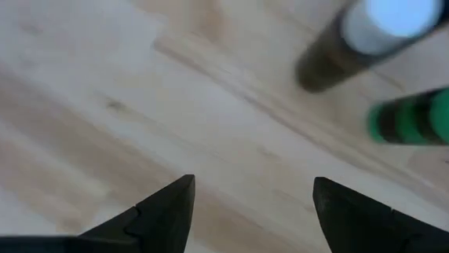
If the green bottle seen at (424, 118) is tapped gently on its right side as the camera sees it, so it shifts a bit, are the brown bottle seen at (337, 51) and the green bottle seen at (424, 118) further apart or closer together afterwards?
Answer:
closer together
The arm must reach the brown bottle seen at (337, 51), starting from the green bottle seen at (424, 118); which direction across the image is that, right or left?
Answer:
left
